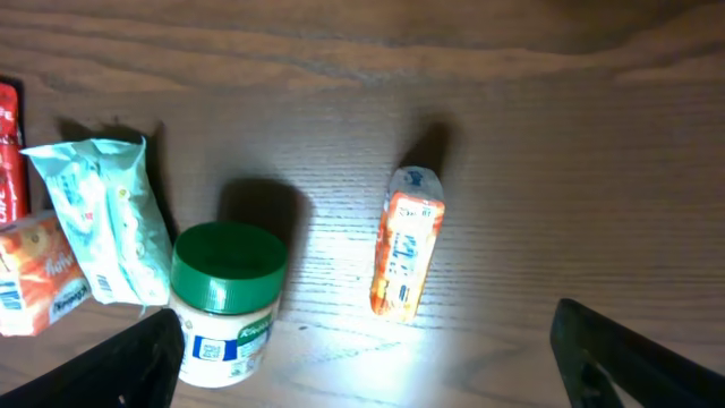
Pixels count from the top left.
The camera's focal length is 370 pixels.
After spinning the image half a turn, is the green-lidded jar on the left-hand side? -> no
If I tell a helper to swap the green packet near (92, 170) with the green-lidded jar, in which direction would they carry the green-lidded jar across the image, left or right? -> left
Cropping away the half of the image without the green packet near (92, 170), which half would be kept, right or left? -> left
